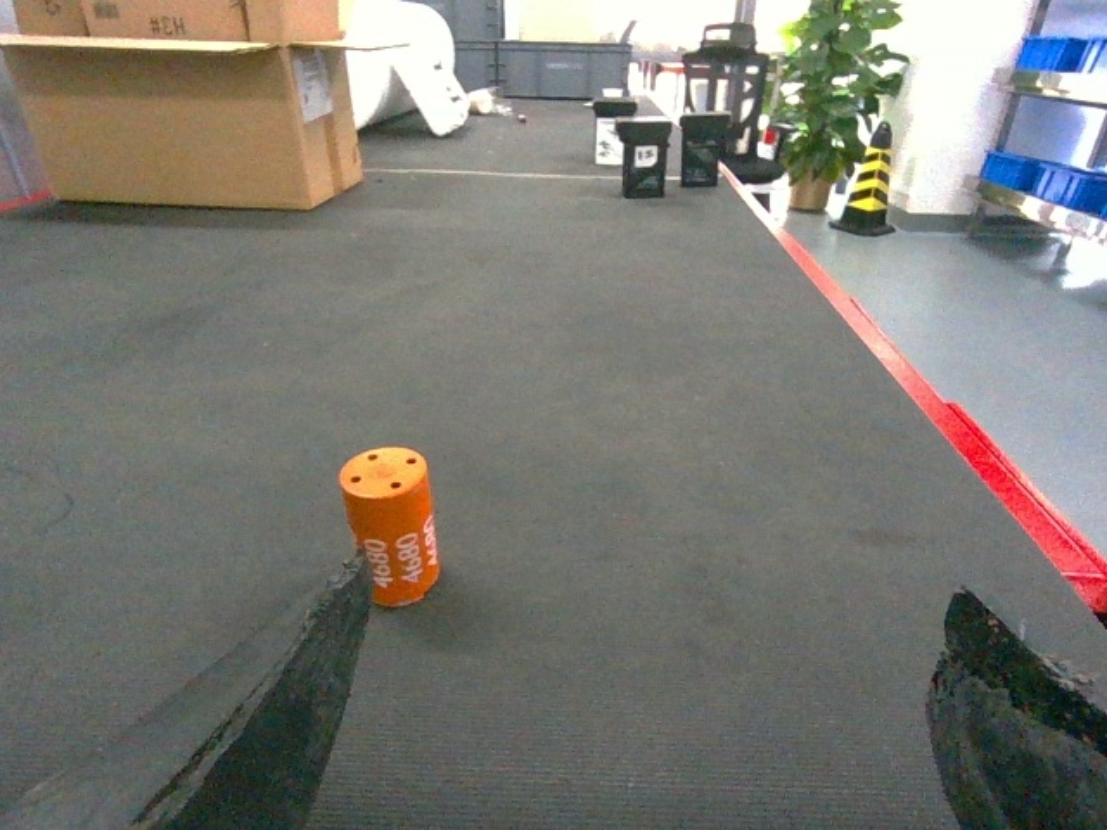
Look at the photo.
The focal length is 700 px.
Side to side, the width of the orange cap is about 4.1 cm.
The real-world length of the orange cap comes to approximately 8.8 cm.
